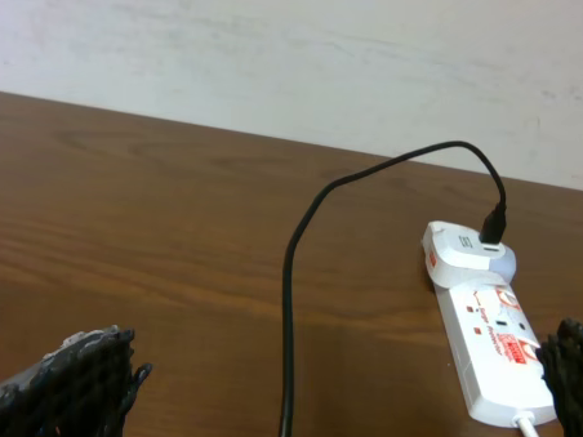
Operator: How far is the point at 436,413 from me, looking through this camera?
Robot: about 26.4 cm
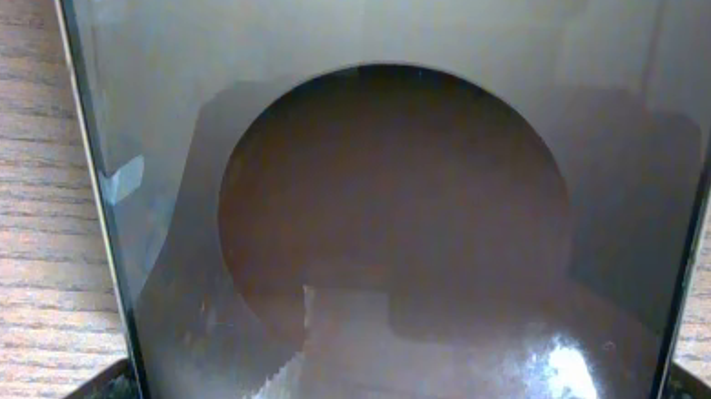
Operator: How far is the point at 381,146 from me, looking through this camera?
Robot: about 7.9 cm
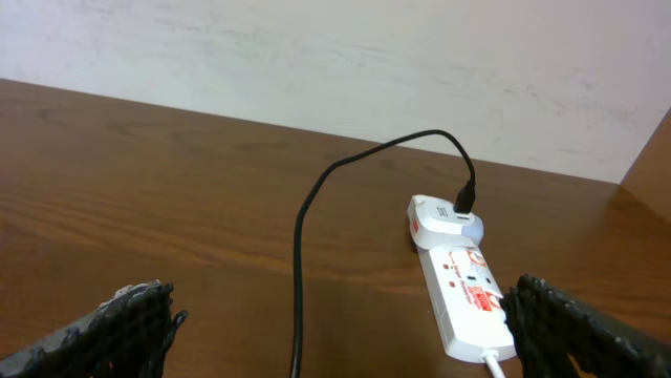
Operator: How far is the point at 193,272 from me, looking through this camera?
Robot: about 30.0 cm
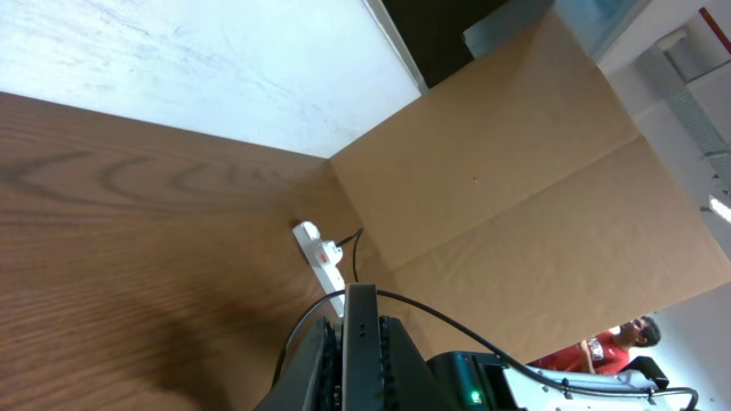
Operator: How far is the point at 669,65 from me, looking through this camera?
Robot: about 256.2 cm
